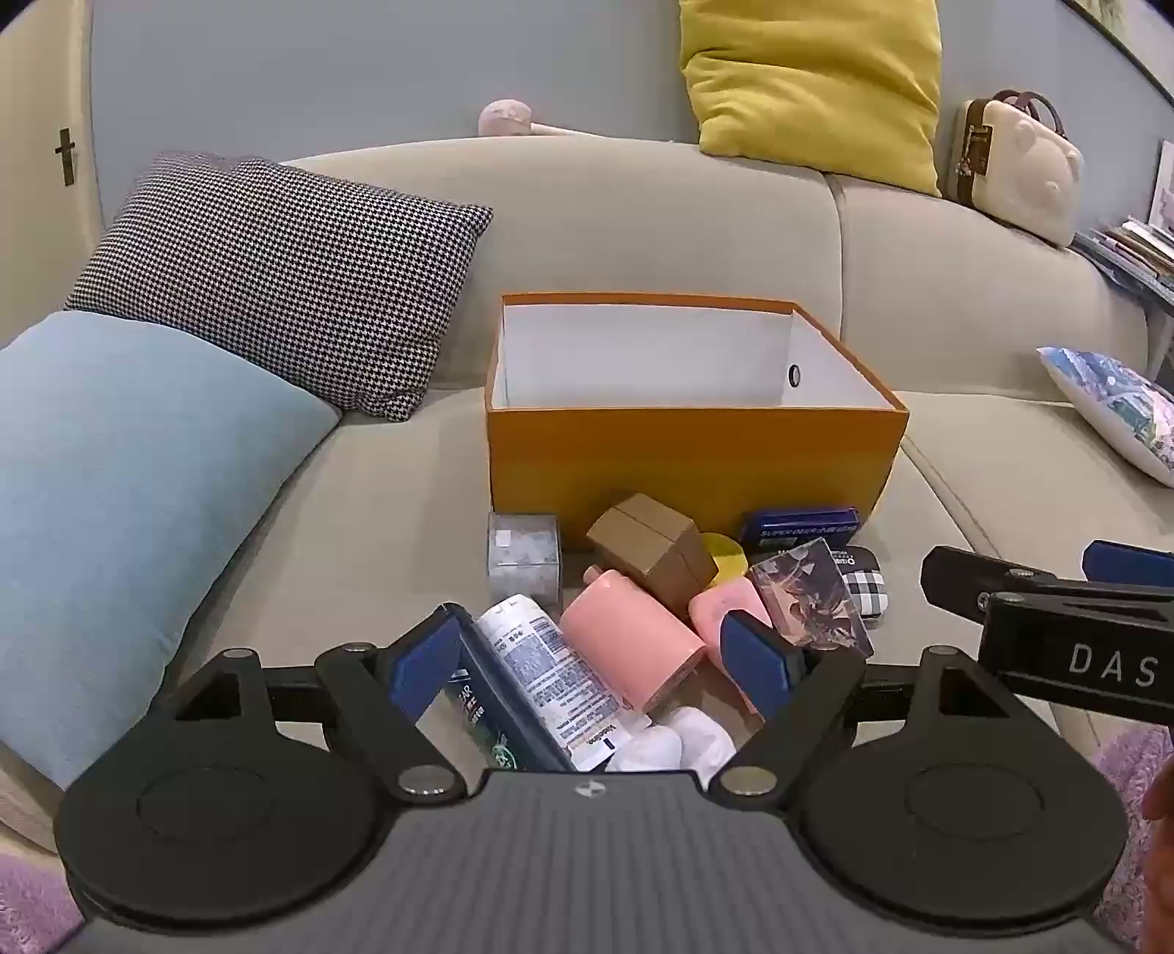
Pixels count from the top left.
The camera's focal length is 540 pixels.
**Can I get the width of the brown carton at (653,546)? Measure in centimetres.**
About 4.5 cm.

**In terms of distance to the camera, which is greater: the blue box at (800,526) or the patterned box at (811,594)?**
The blue box.

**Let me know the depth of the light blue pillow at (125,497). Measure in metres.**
About 0.244 m.

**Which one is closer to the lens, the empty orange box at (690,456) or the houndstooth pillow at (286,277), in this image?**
The empty orange box.

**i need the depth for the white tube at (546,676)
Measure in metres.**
About 0.273 m.

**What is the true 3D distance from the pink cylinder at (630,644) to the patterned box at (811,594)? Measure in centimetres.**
About 12.0 cm.

